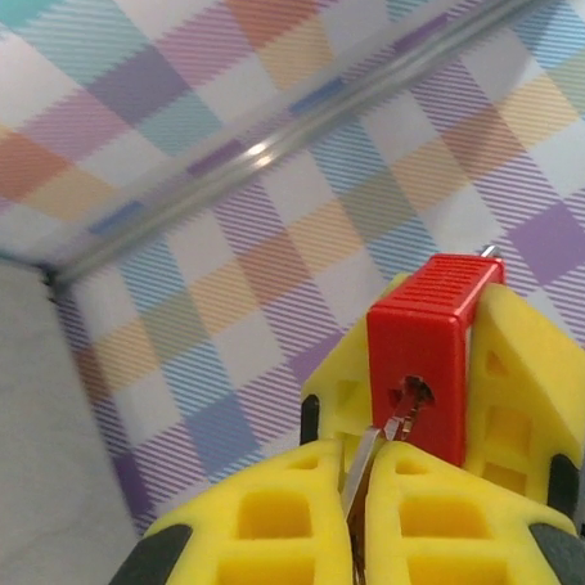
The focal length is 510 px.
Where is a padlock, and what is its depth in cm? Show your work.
Position in the image: (421, 347)
Endpoints: (368, 337), (468, 360)
Size in pixels = √((468 - 368)² + (360 - 337)²) = 103 px
Real size ≈ 2.4 cm
Depth = focal length · real size / size in pixels = 510 · 2.4 / 103 = 11.9 cm
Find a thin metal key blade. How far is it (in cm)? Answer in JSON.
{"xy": [360, 466], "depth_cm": 7.8}
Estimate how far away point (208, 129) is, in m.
0.690
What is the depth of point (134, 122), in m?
0.612
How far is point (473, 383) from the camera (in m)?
0.117
